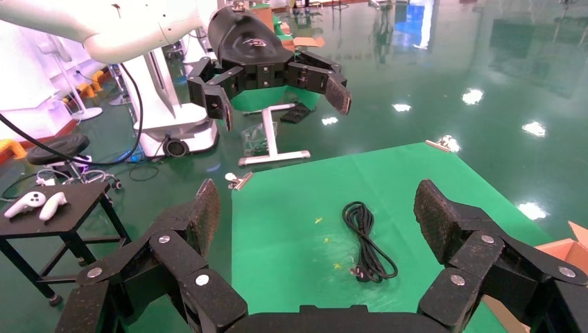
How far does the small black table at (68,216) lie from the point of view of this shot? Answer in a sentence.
The camera's distance to the small black table at (68,216) comes out to 3.6 ft.

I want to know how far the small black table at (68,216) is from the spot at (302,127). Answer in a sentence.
The small black table at (68,216) and the spot at (302,127) are 5.3 ft apart.

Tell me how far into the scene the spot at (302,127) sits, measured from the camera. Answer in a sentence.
Along the camera's viewing axis, the spot at (302,127) is 7.7 ft out.

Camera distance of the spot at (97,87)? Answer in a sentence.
The distance from the camera to the spot at (97,87) is 12.9 ft.

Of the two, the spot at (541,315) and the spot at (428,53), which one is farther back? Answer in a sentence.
Of the spot at (541,315) and the spot at (428,53), the camera is farther from the spot at (428,53).

